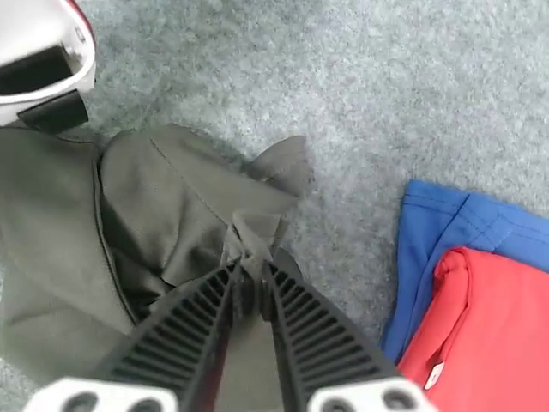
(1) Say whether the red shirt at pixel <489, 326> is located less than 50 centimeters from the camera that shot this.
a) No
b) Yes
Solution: b
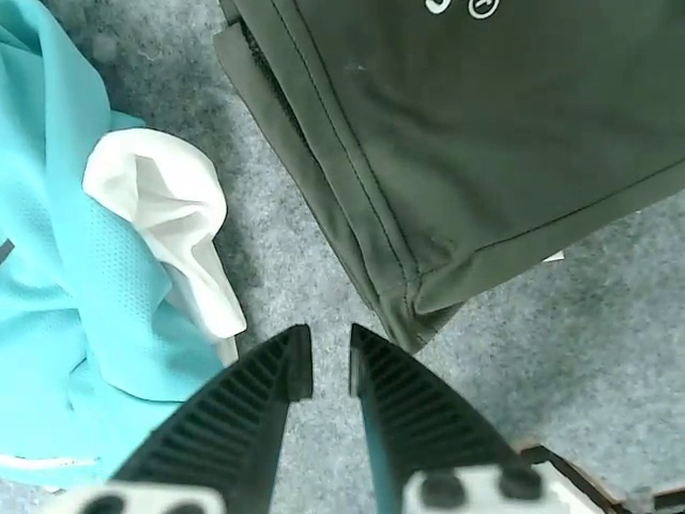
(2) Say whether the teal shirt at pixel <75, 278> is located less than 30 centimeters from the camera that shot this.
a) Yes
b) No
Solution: a
